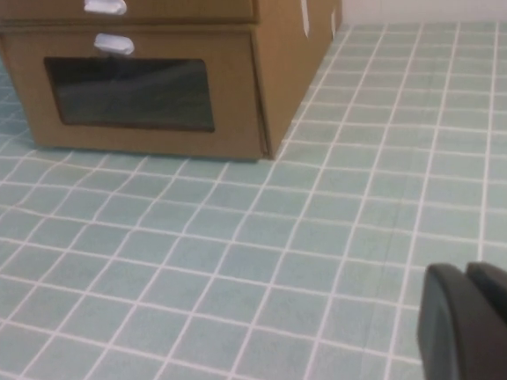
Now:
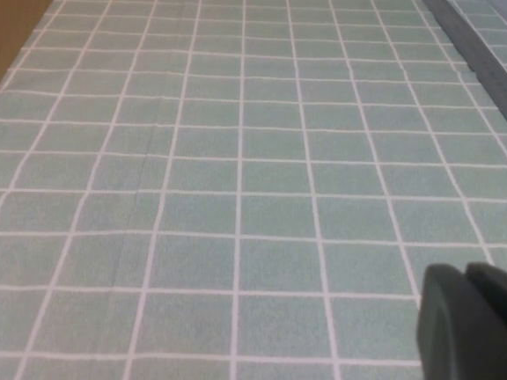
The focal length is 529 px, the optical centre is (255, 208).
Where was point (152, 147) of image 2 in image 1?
[398, 222]
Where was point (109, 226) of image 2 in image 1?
[361, 293]
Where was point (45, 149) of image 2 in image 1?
[311, 217]
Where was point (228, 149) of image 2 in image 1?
[469, 231]
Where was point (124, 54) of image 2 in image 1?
[376, 128]
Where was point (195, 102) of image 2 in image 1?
[439, 180]
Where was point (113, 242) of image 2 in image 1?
[365, 308]
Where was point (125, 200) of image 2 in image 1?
[374, 271]
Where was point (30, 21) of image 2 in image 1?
[300, 96]
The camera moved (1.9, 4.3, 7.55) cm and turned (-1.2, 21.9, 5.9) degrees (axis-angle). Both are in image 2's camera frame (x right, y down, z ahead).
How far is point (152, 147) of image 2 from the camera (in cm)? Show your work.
Match in image 1: (398, 222)
Lens distortion: small
Without the rotation = (398, 222) rotated by (1.2, -21.9, -5.9) degrees = (193, 207)
Parallax in y = 207 - 147 = 60 px
Pixels from centre = 207 - 208 = -1 px
Depth = (focal length * move down - pixels from centre * move ahead) / parallax = (529 * 4.3 - (-1) * 7.55) / 60 = (2274.7 - (-7.55)) / 60 = 2282.25 / 60 = 38.0 cm
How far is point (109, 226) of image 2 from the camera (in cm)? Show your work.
Match in image 1: (361, 293)
Lens distortion: small
Without the rotation = (361, 293) rotated by (1.2, -21.9, -5.9) degrees = (164, 280)
Parallax in x = 164 - 109 = 55 px
Pixels from centre = 164 - 255 = -91 px
Depth = (focal length * move right - pixels from centre * move ahead) / parallax = (529 * 1.9 - (-91) * 7.55) / 55 = (1005.1 - (-687.05)) / 55 = 1692.15 / 55 = 30.8 cm
